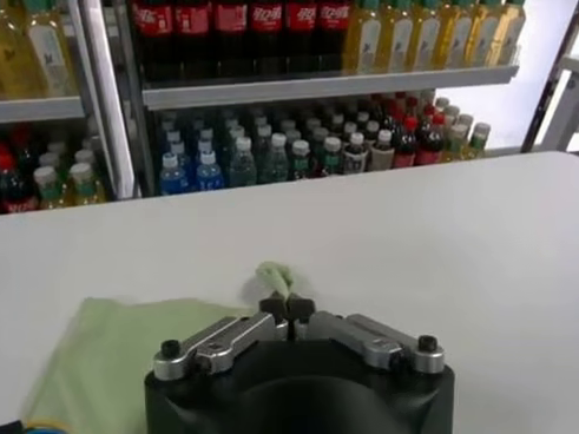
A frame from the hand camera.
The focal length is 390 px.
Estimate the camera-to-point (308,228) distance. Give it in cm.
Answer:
28.6 cm
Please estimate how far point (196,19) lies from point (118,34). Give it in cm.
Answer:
15.1 cm
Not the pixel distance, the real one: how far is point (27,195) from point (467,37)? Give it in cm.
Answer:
100.4 cm
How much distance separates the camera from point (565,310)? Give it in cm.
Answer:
23.3 cm
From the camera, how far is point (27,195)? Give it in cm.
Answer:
77.2 cm
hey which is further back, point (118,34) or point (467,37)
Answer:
point (467,37)
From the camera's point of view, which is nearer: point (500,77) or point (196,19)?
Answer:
point (196,19)
